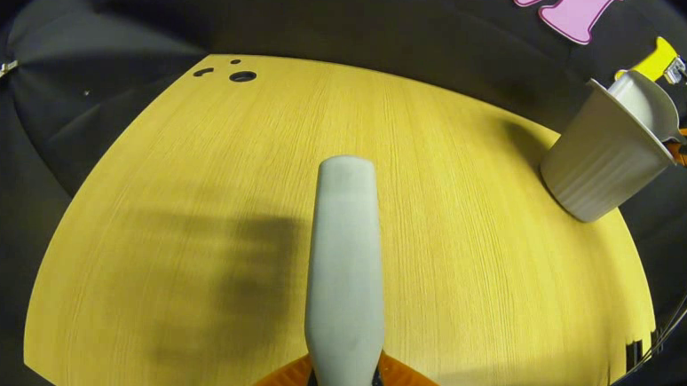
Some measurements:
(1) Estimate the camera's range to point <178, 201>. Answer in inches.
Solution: In camera coordinates, point <178, 201> has a depth of 12.1 inches.
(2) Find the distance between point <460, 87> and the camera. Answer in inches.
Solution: Along the camera's viewing axis, point <460, 87> is 24.0 inches out.
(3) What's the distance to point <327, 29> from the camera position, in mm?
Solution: The z-distance from the camera to point <327, 29> is 530 millimeters.
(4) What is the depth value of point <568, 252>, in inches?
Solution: The range from the camera to point <568, 252> is 13.5 inches.
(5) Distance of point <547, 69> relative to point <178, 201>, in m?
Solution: The real-world distance between point <178, 201> and point <547, 69> is approximately 0.769 meters.
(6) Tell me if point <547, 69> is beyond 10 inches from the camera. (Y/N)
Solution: Y
